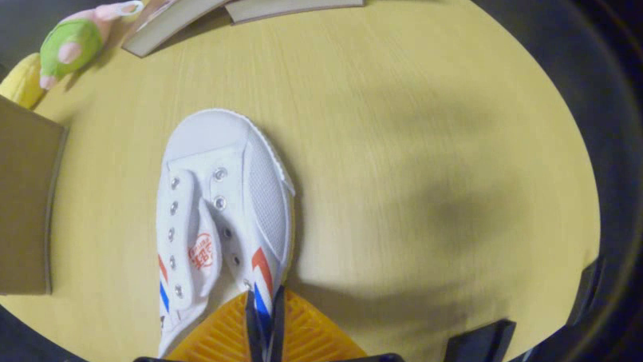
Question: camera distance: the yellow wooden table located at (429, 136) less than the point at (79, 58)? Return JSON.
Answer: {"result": true}

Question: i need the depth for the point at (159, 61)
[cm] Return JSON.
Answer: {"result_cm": 25.3}

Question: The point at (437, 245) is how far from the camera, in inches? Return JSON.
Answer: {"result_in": 7.1}

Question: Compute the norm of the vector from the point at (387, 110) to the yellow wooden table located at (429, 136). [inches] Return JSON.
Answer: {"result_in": 1.7}

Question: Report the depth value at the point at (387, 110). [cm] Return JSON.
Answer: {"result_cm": 21.5}

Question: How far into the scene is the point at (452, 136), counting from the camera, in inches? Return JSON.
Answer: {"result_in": 8.1}

